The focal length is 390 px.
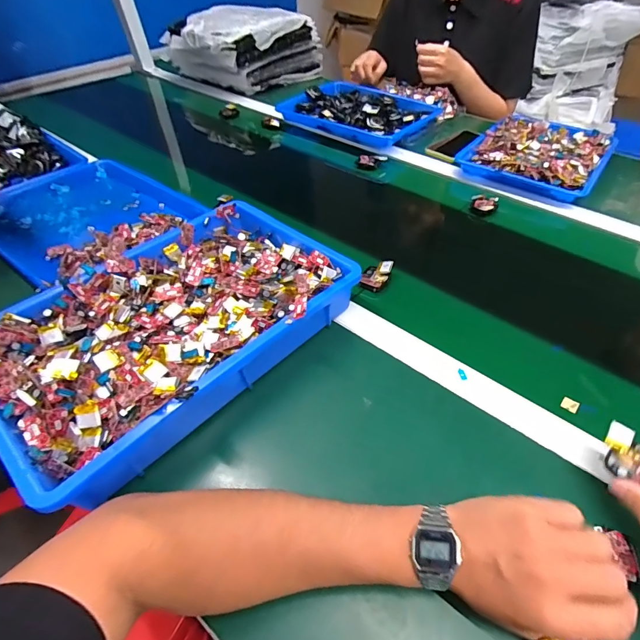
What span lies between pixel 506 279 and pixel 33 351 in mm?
1289

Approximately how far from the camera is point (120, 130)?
51.05 inches

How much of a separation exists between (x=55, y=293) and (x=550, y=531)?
526mm

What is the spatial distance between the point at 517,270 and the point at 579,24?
73.0 centimetres

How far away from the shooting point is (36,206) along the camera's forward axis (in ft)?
2.280

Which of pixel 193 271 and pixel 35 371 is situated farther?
pixel 193 271

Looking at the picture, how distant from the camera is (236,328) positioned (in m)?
0.412

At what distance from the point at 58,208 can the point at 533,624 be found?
2.785 ft

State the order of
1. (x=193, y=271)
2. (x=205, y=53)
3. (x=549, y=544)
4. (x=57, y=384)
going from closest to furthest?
1. (x=549, y=544)
2. (x=57, y=384)
3. (x=193, y=271)
4. (x=205, y=53)

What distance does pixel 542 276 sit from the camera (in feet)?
3.906

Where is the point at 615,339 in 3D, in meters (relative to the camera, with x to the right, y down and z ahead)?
(0.818, 0.055, 0.984)

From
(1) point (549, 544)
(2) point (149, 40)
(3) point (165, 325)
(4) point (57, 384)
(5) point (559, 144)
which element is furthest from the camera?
(2) point (149, 40)

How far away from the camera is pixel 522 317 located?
1274 mm

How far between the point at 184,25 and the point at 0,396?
3.394ft

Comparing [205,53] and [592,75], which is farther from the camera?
[592,75]

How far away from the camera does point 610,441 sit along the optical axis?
0.301m

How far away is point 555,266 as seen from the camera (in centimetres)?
114.5

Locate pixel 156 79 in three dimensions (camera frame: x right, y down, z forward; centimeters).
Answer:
(-46.5, -69.8, 124.0)

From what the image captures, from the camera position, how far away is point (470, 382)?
1.339ft

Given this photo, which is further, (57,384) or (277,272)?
(277,272)

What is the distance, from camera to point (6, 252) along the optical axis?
1.940ft

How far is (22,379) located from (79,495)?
0.126 meters

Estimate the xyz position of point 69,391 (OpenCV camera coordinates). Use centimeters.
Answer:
(-22.5, 6.8, 37.5)
